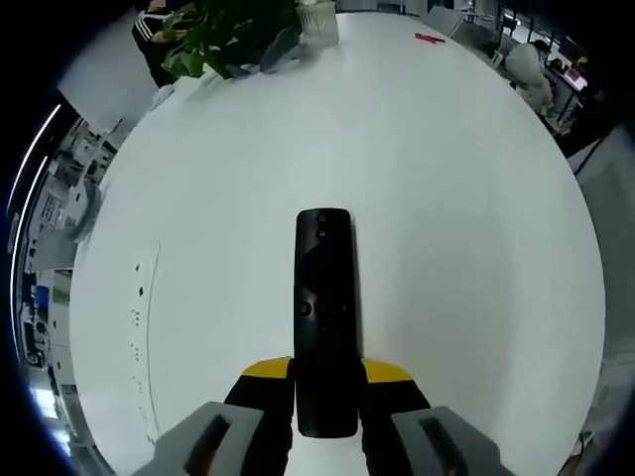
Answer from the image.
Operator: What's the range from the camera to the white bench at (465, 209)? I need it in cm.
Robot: 14.7 cm.
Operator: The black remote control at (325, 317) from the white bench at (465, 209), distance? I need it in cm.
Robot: 14.2 cm.
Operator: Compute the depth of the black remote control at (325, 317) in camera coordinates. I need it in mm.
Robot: 114 mm.
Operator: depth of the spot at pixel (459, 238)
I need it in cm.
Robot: 14.2 cm.
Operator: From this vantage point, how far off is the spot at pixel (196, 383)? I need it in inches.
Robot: 5.4 in.
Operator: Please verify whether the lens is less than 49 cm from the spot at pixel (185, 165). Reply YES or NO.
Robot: YES.
